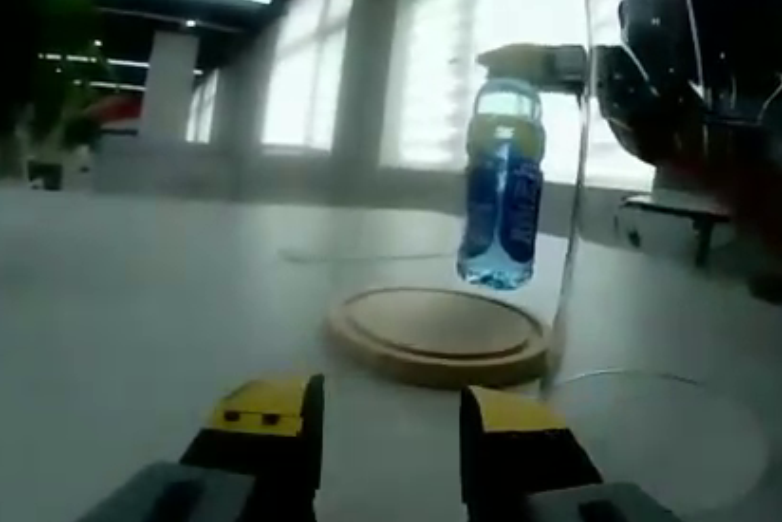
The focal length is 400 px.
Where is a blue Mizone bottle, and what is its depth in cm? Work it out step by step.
Location: (505, 137)
Opposite edges: (494, 287), (511, 78)
Apparent size = √((511 - 494)² + (287 - 78)²) = 210 px
Real size ≈ 17.0 cm
Depth = focal length · real size / apparent size = 400 · 17.0 / 210 = 32.4 cm
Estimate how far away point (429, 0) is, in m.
2.10
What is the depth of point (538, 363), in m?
0.25
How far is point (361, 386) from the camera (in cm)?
23.0
